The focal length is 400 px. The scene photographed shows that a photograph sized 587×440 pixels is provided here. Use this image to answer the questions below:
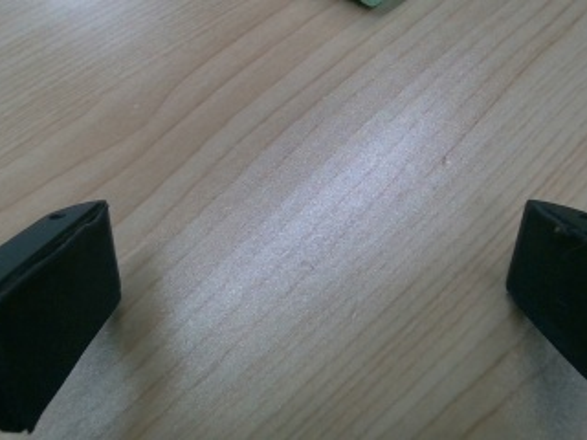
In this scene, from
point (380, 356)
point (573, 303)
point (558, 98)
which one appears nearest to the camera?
point (573, 303)

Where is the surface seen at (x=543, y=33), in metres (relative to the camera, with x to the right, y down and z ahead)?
(0.083, -0.062, 0.132)

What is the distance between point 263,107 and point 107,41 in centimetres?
6.1

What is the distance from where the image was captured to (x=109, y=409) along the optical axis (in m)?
0.089

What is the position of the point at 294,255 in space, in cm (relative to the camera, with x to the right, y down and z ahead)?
(0.0, 0.9, 10.3)

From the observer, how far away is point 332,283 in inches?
3.93

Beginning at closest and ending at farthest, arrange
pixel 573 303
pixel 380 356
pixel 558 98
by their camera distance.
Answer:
pixel 573 303 < pixel 380 356 < pixel 558 98

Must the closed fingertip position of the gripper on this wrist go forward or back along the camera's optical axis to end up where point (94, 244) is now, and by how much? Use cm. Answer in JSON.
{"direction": "back", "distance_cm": 3.2}

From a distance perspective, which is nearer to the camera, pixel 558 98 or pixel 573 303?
pixel 573 303

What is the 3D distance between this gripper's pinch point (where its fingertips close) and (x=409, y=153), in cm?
3.4

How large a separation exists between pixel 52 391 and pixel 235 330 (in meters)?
0.040

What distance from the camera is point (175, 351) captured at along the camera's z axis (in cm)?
9.4

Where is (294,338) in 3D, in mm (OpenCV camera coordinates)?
(0, 28, 95)

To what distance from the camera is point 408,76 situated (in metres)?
0.125

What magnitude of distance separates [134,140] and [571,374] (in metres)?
0.128

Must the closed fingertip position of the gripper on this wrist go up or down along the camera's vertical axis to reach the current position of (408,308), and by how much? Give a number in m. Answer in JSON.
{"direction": "down", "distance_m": 0.026}

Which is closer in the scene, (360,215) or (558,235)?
(558,235)

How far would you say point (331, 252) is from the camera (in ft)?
0.338

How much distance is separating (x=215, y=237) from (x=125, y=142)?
42 millimetres

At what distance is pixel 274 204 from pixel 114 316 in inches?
1.94

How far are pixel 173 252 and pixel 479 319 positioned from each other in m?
0.078

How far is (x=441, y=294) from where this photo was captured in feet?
0.323

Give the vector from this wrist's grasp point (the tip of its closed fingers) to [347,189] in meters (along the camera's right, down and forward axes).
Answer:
(0.012, -0.004, 0.002)

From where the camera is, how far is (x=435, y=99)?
0.400 feet

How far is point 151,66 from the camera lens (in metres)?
0.129

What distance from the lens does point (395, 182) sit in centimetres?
11.1

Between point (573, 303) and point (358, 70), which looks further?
point (358, 70)
